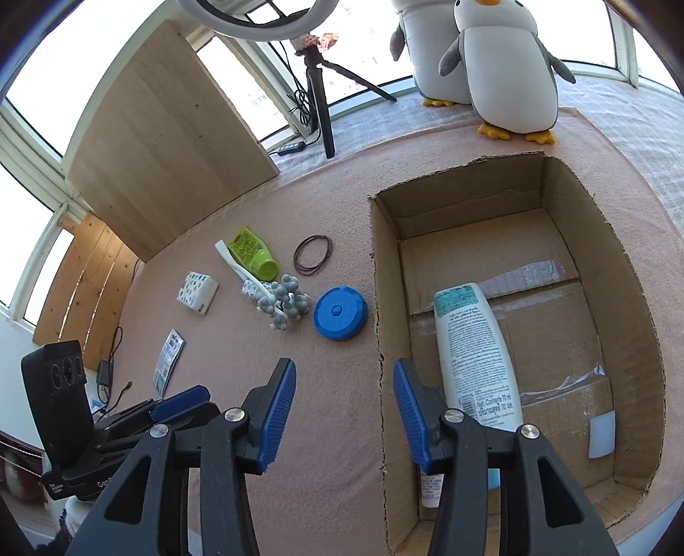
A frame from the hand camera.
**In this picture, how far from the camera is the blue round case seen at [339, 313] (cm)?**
22.9

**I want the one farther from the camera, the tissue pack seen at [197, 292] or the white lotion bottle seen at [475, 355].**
tissue pack

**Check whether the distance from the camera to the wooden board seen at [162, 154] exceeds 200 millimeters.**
Yes.

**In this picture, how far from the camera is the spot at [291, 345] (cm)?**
25.4

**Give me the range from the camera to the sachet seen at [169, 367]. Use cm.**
33.2

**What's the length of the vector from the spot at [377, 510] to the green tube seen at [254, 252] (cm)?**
31.3

